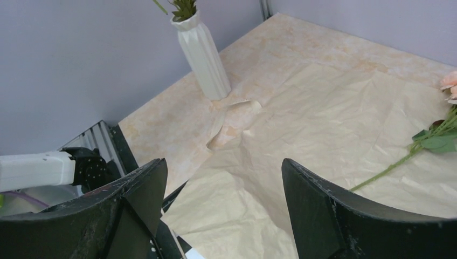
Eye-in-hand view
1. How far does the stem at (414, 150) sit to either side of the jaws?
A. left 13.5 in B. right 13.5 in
B. right 13.5 in
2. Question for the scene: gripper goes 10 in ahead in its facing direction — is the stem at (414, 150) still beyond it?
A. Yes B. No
B. No
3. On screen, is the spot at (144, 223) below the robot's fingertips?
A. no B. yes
B. yes
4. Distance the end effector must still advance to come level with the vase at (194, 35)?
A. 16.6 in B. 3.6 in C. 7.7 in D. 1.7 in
A. 16.6 in
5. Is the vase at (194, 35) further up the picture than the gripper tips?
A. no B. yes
B. yes
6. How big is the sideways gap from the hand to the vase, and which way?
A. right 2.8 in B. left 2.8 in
B. left 2.8 in
